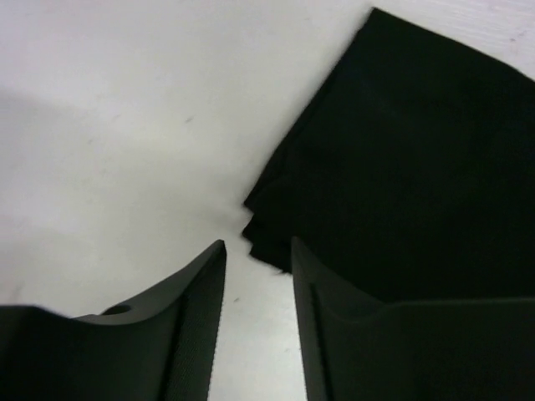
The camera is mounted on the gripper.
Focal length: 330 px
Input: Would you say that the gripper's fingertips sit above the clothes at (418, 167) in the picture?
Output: No.
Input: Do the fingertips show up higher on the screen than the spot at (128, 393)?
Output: Yes.
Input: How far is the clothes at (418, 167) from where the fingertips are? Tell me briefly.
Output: Right now, the clothes at (418, 167) is 13.5 cm from the gripper tips.
